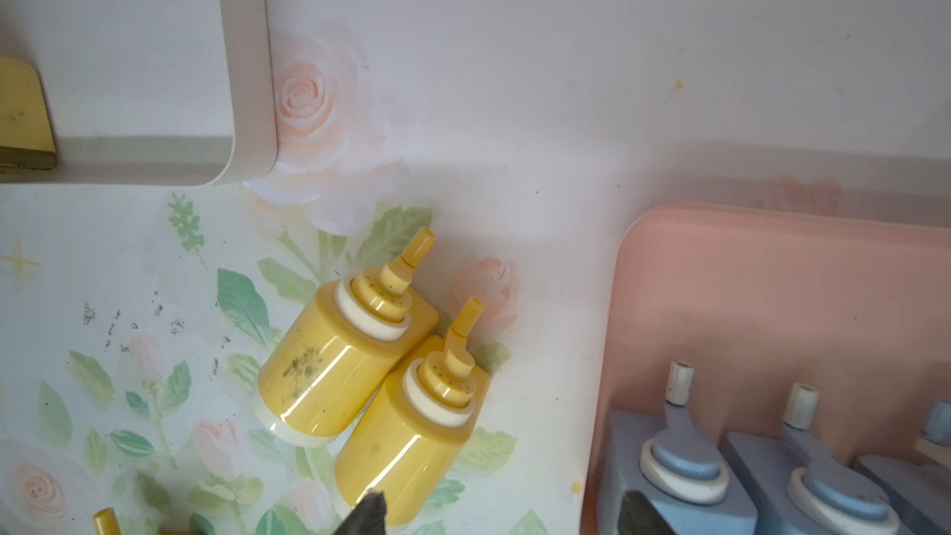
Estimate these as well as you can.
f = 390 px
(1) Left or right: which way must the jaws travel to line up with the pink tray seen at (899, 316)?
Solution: Right.
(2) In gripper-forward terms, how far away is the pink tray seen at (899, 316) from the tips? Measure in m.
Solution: 0.115 meters.
